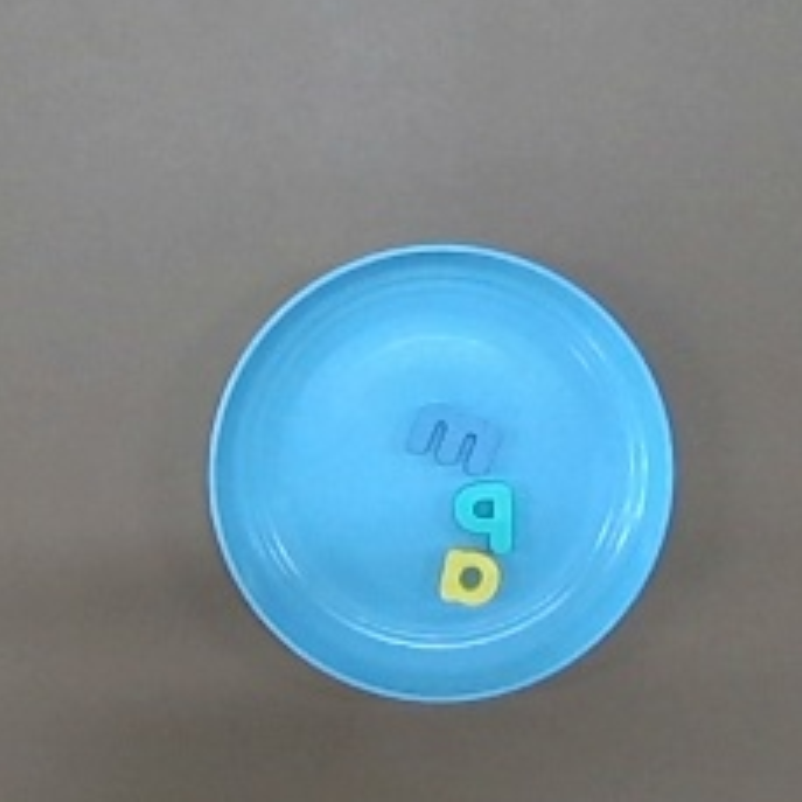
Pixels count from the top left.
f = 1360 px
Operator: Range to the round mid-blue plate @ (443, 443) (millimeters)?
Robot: 593 mm.
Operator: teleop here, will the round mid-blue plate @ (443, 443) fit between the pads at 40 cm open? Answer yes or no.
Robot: Yes.
